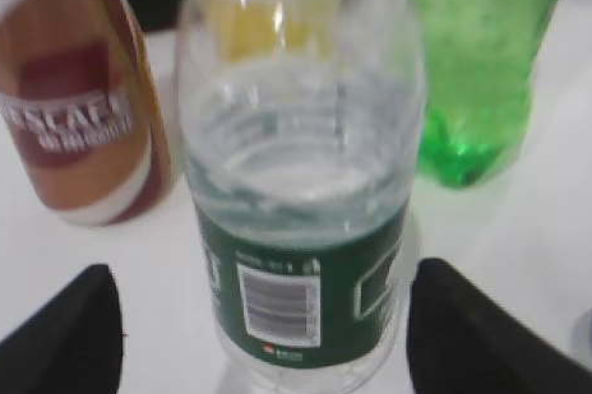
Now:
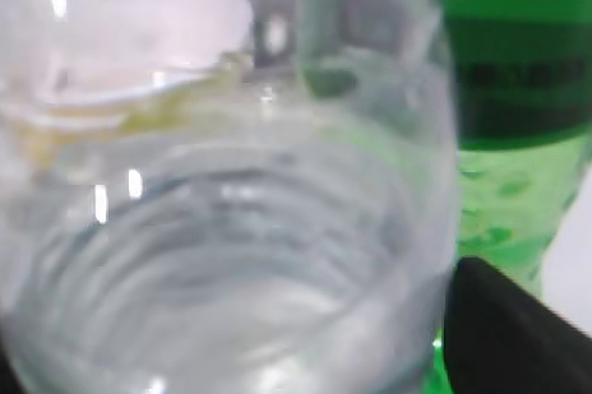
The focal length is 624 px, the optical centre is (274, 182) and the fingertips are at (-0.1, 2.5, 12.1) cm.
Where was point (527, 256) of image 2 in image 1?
[520, 65]
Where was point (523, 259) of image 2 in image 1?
[518, 67]
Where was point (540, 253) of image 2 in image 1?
[528, 62]
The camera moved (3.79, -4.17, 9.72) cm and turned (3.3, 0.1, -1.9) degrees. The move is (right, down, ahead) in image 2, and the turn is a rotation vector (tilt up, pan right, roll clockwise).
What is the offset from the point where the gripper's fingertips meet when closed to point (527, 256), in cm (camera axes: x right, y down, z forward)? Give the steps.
Match in image 1: (520, 65)
Lens distortion: small
Corrected for the turn = (520, 65) rotated by (-3.3, -0.1, 1.9) degrees = (520, 110)
Parallax in y = 110 - 256 = -146 px
Pixels from centre = 110 - 182 = -72 px
Depth = (focal length · move down - pixels from centre · move ahead) / parallax = (624 · (-4.17) - (-72) · 9.72) / (-146) = (-2602.08 - (-699.84)) / (-146) = -1902.24 / (-146) = 13.0 cm
Right of the camera = (x - centre x) · depth / focal length = (527 - 274) · 13.0 / 624 = 5.3 cm
Down from the camera = (y - centre y) · depth / focal length = (256 - 182) · 13.0 / 624 = 1.5 cm
From the fingertips = (right, down, depth) - fingertips = (5.3, 1.5, 13.0) - (-0.1, 2.5, 12.1) = (5.4, -1.0, 0.9) cm
Would closing now pinch that exact spot? no
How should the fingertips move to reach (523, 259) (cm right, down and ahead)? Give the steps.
Match in image 1: (518, 67)
Lens distortion: small
Corrected for the turn = (518, 67) rotated by (-3.3, -0.1, 1.9) degrees = (518, 112)
Parallax in y = 112 - 259 = -147 px
Pixels from centre = 112 - 182 = -70 px
Depth = (focal length · move down - pixels from centre · move ahead) / parallax = (624 · (-4.17) - (-70) · 9.72) / (-147) = (-2602.08 - (-680.4)) / (-147) = -1921.68 / (-147) = 13.1 cm
Right of the camera = (x - centre x) · depth / focal length = (523 - 274) · 13.1 / 624 = 5.2 cm
Down from the camera = (y - centre y) · depth / focal length = (259 - 182) · 13.1 / 624 = 1.6 cm
From the fingertips = (right, down, depth) - fingertips = (5.2, 1.6, 13.1) - (-0.1, 2.5, 12.1) = (5.3, -0.9, 1.0) cm
Would closing now pinch that exact spot? no
